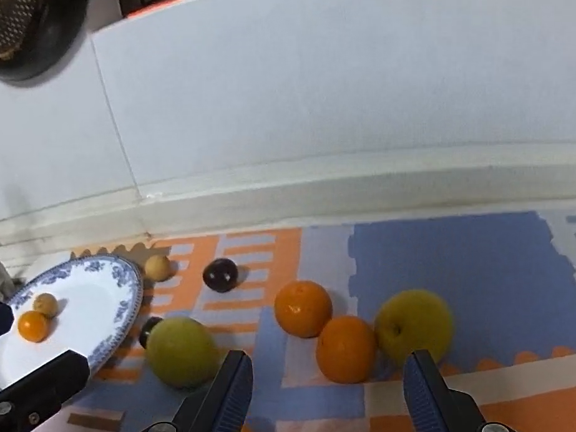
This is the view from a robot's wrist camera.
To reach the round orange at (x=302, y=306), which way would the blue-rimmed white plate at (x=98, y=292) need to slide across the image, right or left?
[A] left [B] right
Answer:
B
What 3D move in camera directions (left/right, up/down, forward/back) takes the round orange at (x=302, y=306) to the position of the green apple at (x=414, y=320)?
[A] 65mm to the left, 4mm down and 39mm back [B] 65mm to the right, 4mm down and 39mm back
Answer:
B
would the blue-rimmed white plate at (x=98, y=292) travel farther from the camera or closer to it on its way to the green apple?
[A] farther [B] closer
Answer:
B
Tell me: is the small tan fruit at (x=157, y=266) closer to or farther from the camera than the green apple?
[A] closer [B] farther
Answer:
B
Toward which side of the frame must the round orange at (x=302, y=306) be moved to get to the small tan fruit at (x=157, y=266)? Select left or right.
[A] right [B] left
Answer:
B
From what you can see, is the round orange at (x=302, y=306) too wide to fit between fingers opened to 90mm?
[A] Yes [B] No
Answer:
B
